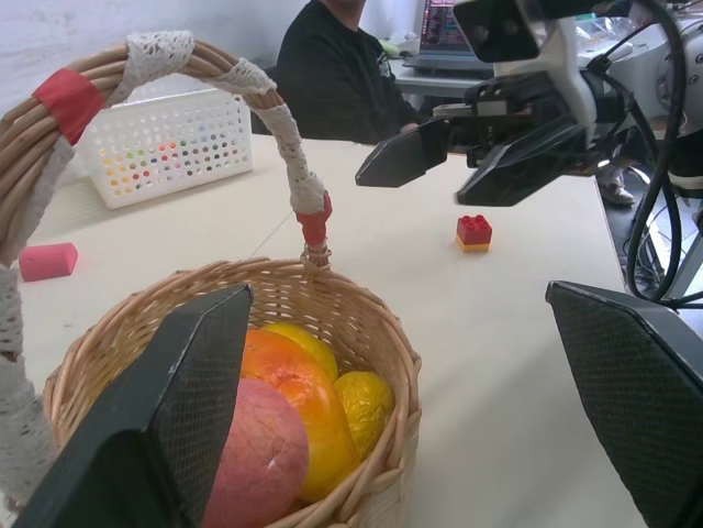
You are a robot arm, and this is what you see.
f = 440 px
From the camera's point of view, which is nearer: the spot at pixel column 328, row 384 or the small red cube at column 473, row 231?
The spot at pixel column 328, row 384.
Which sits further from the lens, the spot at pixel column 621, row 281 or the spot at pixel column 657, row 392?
The spot at pixel column 621, row 281.
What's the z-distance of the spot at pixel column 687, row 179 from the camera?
~0.264 m.
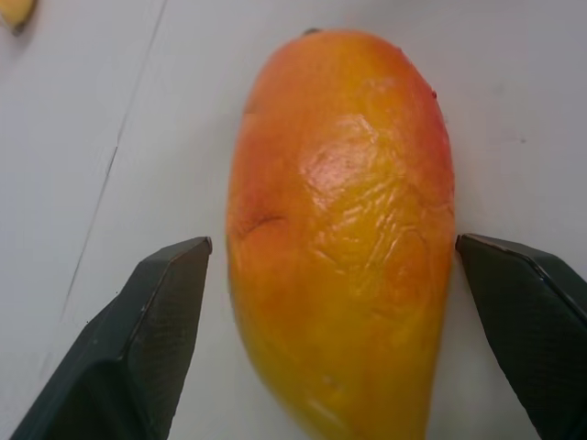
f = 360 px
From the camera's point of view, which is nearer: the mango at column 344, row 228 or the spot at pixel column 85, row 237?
The mango at column 344, row 228.
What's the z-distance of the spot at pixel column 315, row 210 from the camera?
~0.073 m.
